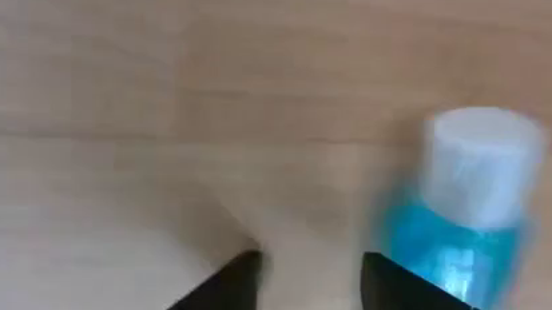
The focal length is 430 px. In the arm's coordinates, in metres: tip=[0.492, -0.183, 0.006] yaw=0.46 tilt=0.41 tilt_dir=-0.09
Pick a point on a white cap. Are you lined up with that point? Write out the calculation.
White cap: at (484, 143)
Where the gripper would land: (303, 263)
Offset right in the picture ≈ 0.037 m
Offset up in the picture ≈ 0.033 m
Picture right, in the arm's axes = (cos(yaw), sin(yaw)) = (cos(0.46), sin(0.46)) = (0.896, 0.444)
Picture up, in the arm's axes = (-sin(yaw), cos(yaw)) = (-0.444, 0.896)
Move = offset right × picture right + offset up × picture up = 0.037 × (0.896, 0.444) + 0.033 × (-0.444, 0.896) = (0.019, 0.046) m
New position = tip + move = (0.492, -0.183) + (0.019, 0.046) = (0.511, -0.137) m
Length of the move = √(0.019² + 0.046²) = 0.050 m
Lined up (within 0.02 m)? 0.050 ≥ 0.02, so no
